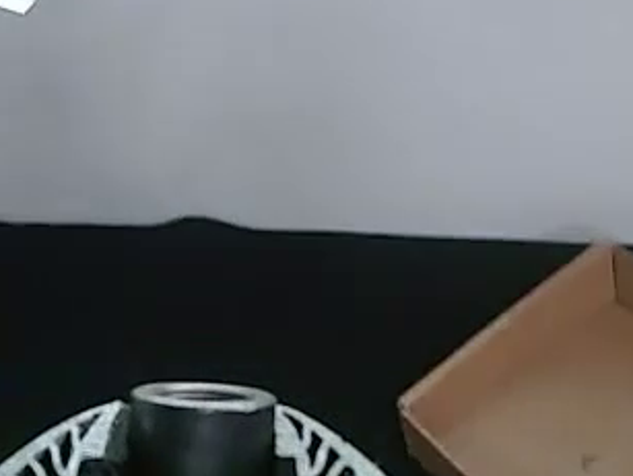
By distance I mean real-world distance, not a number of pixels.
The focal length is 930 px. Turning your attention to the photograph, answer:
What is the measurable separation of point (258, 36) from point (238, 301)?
0.174 metres

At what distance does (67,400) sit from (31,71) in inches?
8.38

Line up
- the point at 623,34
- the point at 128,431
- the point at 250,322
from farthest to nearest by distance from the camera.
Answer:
the point at 250,322 → the point at 623,34 → the point at 128,431

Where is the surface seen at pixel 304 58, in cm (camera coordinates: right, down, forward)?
(-0.7, -10.2, 54.3)

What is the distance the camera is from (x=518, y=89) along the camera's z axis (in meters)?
0.527

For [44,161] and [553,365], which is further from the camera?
[44,161]

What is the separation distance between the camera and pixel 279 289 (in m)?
0.611

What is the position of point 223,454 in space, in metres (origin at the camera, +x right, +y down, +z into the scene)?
(-0.012, 0.028, 0.119)

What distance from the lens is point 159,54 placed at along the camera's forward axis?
0.562 m

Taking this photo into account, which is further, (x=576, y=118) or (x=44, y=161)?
(x=44, y=161)

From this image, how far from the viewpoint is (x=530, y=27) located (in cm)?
49.9

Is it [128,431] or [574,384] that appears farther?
[574,384]

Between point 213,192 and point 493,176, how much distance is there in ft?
0.608

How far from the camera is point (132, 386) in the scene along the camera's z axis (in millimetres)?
570

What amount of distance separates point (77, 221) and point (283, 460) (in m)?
0.591

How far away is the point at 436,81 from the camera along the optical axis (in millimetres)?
534

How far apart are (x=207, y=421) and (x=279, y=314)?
477mm

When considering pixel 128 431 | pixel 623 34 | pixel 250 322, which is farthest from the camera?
pixel 250 322

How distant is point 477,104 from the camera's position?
53.9cm

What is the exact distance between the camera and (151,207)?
0.658m

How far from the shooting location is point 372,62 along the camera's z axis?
0.534 m

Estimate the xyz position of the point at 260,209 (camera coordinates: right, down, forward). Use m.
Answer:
(-0.038, -0.020, 0.636)

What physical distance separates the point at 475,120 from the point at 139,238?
25.7cm
